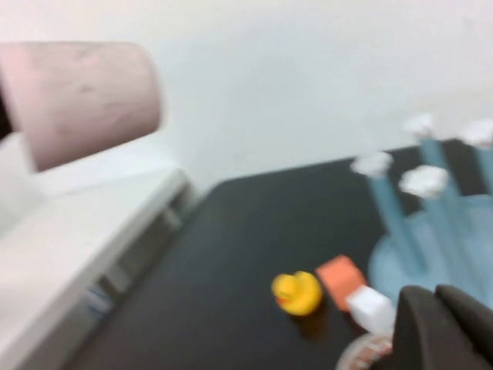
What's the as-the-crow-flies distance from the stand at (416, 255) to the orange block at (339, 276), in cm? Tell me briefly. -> The distance from the stand at (416, 255) to the orange block at (339, 276) is 7.6 cm.
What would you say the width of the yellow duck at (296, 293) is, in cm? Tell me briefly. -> A gripper closing on the yellow duck at (296, 293) needs an opening of about 5.1 cm.
